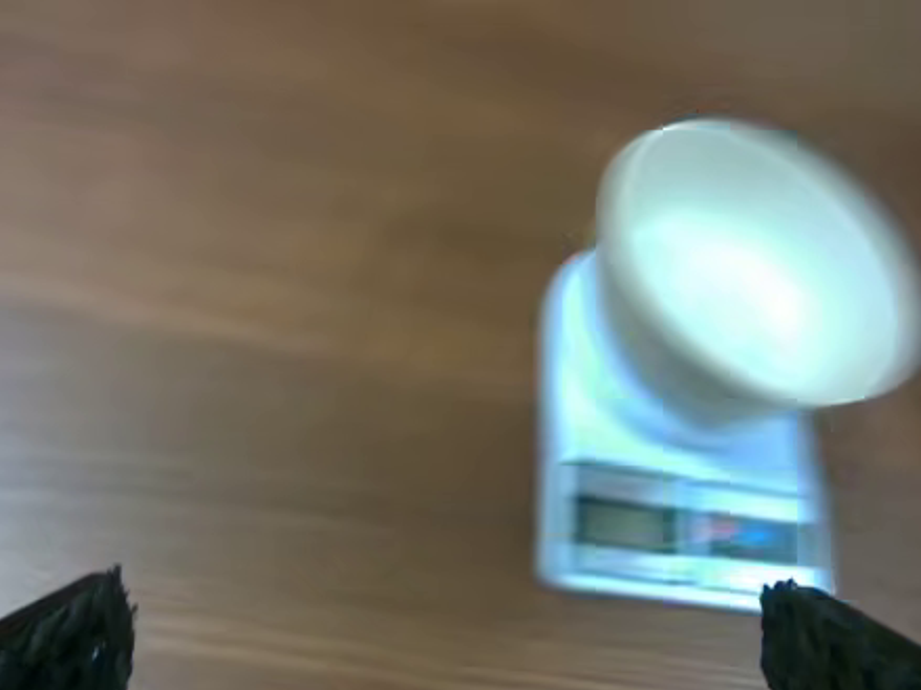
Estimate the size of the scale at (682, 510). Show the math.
Actual size ≈ 25.6 cm
Edge pixels: (701, 605), (757, 128)
Size in pixels = √((757 - 701)² + (605 - 128)²) = 480 px
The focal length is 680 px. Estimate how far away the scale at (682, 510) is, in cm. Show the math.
Distance from the camera = focal length · actual size / size in pixels = 680 · 25.6 / 480 = 36.3 cm
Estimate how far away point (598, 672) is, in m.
0.318
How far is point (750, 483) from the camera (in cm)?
36.4
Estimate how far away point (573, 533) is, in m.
0.327
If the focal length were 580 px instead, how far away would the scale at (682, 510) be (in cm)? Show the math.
Distance from the camera = focal length · actual size / size in pixels = 580 · 25.6 / 480 = 30.9 cm
